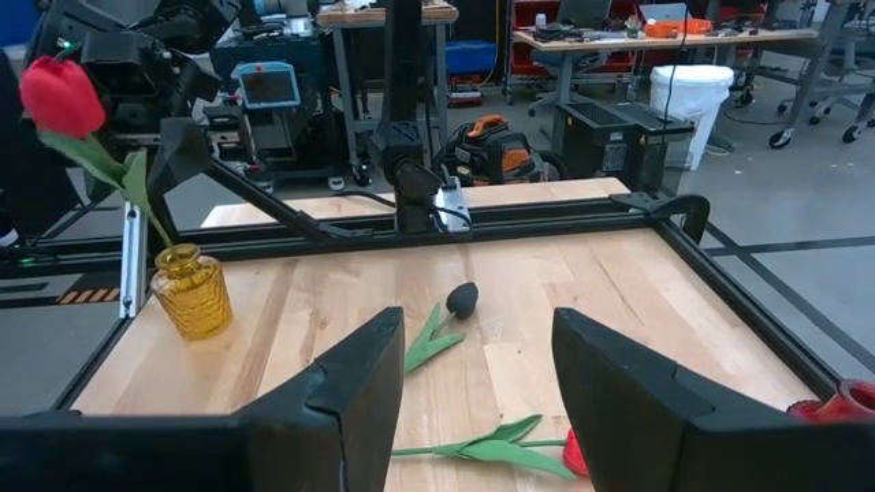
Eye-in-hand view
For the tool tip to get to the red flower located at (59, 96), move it 28 centimetres to the left, 5 centimetres up and 23 centimetres forward.
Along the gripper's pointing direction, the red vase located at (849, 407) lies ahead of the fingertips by 12 centimetres.
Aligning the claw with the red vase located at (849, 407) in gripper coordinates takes 24 centimetres to the right and 13 centimetres down.
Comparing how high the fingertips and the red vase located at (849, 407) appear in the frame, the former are higher.
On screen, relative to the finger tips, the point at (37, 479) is lower.
